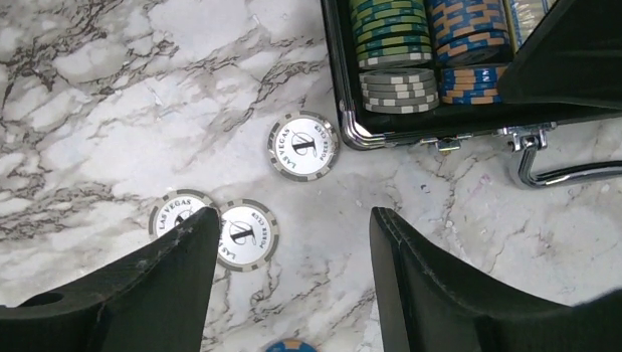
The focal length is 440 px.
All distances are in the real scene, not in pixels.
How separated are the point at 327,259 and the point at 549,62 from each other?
14.9 centimetres

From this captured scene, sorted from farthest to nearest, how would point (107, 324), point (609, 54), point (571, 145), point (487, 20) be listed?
point (571, 145) → point (487, 20) → point (609, 54) → point (107, 324)

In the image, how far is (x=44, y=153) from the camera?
243mm

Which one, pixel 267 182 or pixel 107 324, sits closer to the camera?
pixel 107 324

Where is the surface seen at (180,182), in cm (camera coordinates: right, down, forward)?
(-7.3, 0.4, 24.6)

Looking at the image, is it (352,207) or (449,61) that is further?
(352,207)

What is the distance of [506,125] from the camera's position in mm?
223

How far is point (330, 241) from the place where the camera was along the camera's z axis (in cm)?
24.9

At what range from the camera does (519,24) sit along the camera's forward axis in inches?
9.31

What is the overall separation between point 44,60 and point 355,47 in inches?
6.95

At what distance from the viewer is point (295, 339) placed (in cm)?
24.4

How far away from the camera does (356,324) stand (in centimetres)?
24.7

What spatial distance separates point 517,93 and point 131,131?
204mm

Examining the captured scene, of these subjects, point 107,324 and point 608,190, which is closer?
point 107,324

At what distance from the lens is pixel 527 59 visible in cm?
18.7

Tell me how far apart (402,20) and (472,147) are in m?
0.092

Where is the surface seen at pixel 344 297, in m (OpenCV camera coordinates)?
(0.019, 0.068, 0.247)

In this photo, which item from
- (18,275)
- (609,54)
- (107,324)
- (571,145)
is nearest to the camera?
(107,324)

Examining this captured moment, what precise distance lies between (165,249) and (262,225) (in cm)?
14.2

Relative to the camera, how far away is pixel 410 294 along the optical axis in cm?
9.2

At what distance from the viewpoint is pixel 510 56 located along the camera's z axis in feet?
0.737

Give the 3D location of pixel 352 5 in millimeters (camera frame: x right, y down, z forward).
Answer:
(22, -90, 225)

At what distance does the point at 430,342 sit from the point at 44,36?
0.876ft
